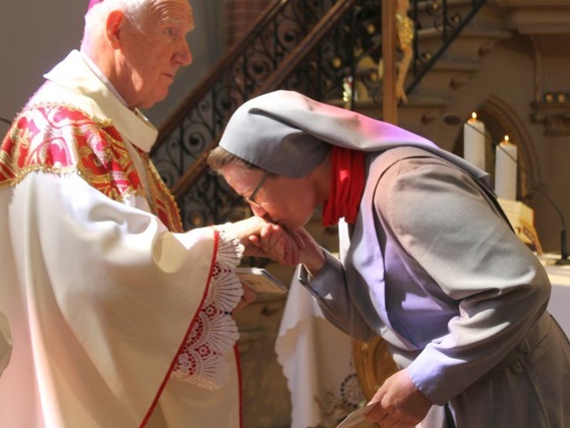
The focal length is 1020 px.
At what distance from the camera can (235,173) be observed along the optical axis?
226 cm

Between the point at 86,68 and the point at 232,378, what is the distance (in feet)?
3.42

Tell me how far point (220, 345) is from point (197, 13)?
569 centimetres

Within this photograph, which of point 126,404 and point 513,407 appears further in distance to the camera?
point 126,404

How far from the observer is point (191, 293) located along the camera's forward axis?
2.81 metres

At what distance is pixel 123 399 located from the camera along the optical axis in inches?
110

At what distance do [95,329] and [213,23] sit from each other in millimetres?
5818

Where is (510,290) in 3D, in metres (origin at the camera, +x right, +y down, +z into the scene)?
(0.43, 0.14, 1.92)

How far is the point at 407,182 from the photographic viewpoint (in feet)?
6.62

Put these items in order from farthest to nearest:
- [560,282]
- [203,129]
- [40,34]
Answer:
1. [203,129]
2. [40,34]
3. [560,282]

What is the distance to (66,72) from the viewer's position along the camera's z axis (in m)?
3.15

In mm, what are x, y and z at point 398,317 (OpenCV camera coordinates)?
(243, 221, 2177)

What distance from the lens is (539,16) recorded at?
293 inches

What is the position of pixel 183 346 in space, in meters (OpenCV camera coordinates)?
(-0.28, 0.36, 2.82)

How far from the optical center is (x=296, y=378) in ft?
13.7

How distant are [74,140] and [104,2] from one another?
51 cm

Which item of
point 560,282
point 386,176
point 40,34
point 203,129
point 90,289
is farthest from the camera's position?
point 203,129

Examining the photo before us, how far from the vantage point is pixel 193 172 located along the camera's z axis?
6356 mm

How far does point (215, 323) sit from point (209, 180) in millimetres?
3882

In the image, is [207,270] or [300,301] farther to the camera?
[300,301]

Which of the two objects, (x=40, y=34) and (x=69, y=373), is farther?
(x=40, y=34)

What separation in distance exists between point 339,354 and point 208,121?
13.0 ft

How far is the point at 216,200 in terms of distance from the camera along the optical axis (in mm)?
6481
